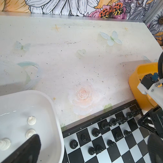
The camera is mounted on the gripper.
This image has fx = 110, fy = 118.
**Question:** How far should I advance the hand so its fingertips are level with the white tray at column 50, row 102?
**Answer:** 5.3 in

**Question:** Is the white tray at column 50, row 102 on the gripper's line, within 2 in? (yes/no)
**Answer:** no

